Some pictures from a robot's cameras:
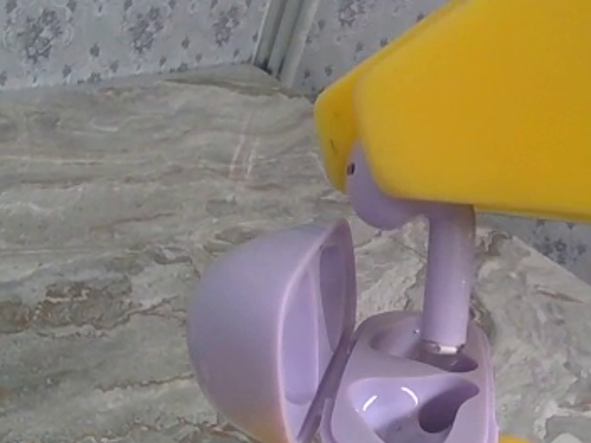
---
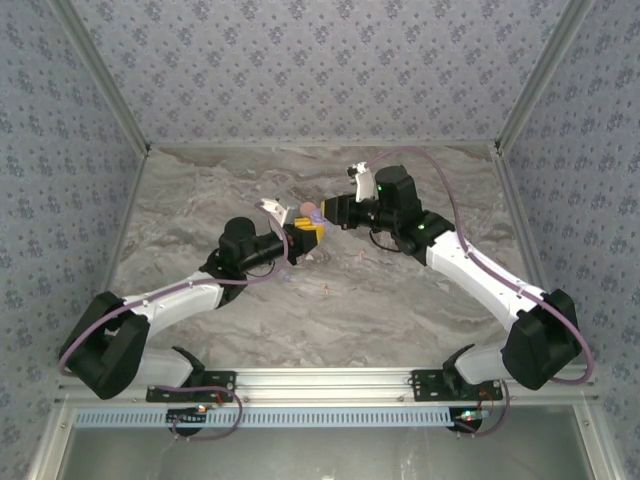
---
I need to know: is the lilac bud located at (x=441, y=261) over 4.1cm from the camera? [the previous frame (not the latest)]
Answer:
Yes.
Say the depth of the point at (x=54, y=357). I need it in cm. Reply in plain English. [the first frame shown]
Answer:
Looking through the camera, the point at (x=54, y=357) is about 37.2cm away.
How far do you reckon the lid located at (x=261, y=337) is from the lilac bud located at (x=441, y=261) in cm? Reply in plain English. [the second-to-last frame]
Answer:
As the crow flies, the lid located at (x=261, y=337) to the lilac bud located at (x=441, y=261) is 2.9cm.
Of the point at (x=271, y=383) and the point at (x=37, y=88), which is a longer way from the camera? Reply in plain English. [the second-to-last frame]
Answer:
Checking the point at (x=271, y=383) against the point at (x=37, y=88), the farther from the camera turns out to be the point at (x=37, y=88).
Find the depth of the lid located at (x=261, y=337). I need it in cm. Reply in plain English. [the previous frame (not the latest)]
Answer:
Relative to the camera, the lid located at (x=261, y=337) sits at a depth of 7.0cm.
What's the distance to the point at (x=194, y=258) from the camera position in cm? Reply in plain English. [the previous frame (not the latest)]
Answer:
As far as I can tell, the point at (x=194, y=258) is 47.5cm from the camera.
